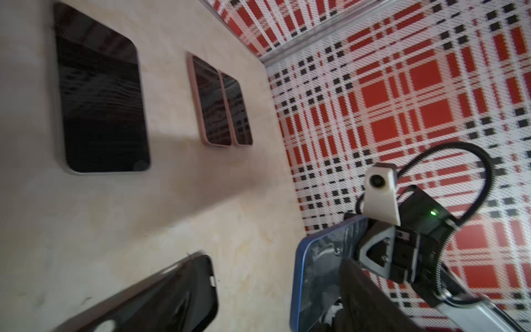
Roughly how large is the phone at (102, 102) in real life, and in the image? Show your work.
Actual span ≈ 14.2 cm
Edges: (96, 21), (108, 171)
Span in the image = √((108 − 96)² + (171 − 21)²) = 150 px
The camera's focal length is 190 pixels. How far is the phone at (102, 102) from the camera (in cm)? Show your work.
Depth = focal length × actual span / span in the image = 190 × 14.2 / 150 = 18.0 cm
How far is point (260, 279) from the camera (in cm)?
35.9
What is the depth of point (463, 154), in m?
0.550
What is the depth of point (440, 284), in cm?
29.6
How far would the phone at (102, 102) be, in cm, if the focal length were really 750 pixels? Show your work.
Depth = focal length × actual span / span in the image = 750 × 14.2 / 150 = 71.0 cm
